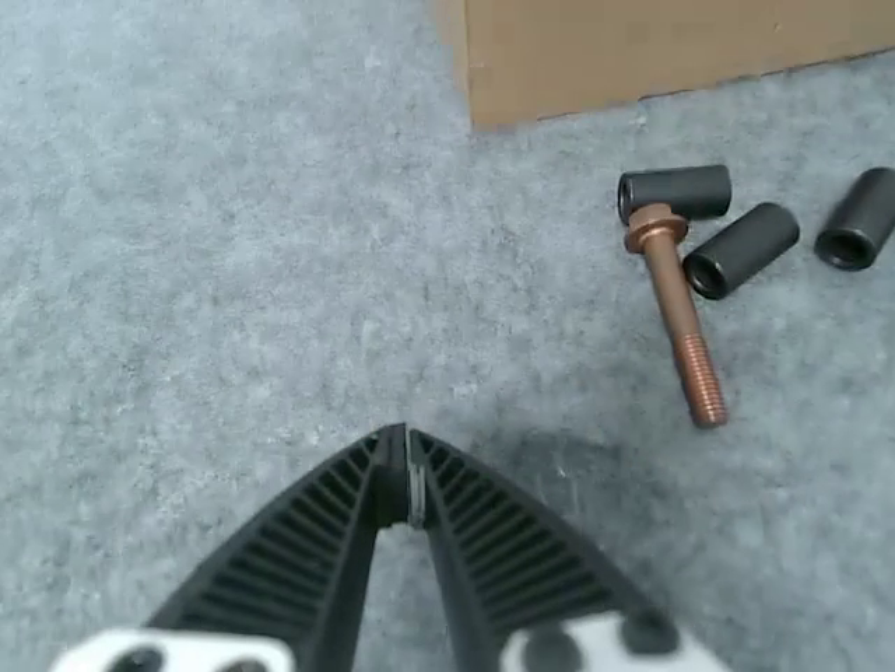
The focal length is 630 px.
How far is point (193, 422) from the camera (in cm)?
20.0
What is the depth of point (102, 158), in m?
0.265
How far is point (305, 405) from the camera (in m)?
0.200
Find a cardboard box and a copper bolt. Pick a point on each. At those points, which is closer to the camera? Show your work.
Cardboard box: at (533, 59), depth ≈ 23.2 cm
Copper bolt: at (657, 230), depth ≈ 20.9 cm
Compare the depths: 20.9 < 23.2
Closer: copper bolt
